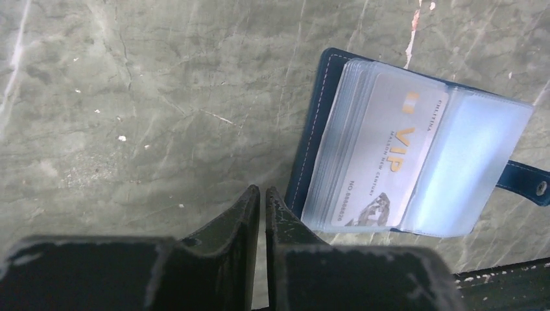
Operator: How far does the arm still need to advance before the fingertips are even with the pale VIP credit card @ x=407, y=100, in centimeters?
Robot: 3.9 cm.
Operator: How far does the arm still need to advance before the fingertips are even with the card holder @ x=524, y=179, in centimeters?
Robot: 2.6 cm.
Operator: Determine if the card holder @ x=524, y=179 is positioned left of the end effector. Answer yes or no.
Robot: No.
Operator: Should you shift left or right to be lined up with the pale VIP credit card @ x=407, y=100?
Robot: Right.
